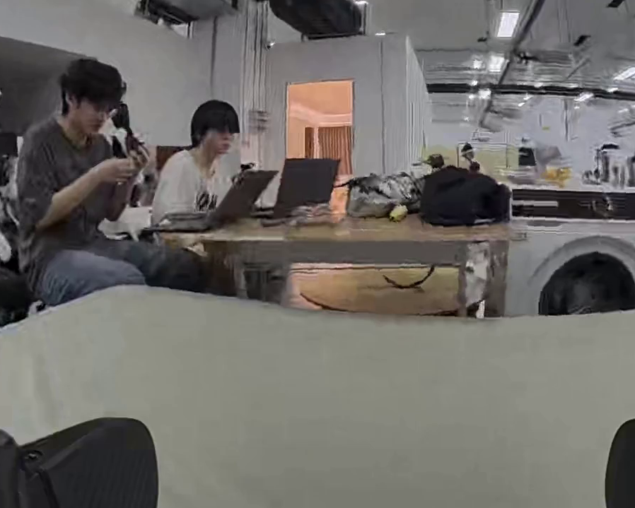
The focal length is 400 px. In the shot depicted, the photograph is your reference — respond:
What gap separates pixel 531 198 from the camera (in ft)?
3.506

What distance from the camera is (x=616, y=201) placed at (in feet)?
3.202

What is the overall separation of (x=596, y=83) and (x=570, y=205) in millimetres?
8066

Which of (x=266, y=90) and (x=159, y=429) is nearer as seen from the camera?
(x=159, y=429)

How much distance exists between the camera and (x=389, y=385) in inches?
22.50

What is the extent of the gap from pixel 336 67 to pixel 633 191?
5.638 metres

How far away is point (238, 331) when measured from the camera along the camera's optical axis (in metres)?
0.793

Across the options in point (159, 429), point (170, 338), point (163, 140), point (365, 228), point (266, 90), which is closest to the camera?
point (159, 429)

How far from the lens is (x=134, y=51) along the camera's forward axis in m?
4.594

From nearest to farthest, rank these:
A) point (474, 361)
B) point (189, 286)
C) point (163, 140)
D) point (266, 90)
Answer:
point (474, 361) → point (189, 286) → point (163, 140) → point (266, 90)

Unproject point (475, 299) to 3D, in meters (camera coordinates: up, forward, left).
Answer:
(-0.159, 1.259, -0.519)

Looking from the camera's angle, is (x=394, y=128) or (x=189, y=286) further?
(x=394, y=128)

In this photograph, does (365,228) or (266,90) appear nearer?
(365,228)

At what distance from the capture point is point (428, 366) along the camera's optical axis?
0.626 meters

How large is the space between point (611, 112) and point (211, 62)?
7.723 m

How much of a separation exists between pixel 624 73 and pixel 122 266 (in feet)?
30.623

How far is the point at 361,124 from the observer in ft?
19.483

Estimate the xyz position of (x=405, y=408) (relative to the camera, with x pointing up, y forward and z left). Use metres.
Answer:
(-0.207, 0.504, -0.112)

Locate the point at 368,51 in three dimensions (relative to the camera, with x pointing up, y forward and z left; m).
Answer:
(3.139, 5.670, -0.728)

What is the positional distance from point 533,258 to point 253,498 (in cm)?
105.2

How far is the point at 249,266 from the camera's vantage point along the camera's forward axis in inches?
56.58

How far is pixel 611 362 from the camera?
54.6cm

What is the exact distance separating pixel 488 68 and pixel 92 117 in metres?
7.776
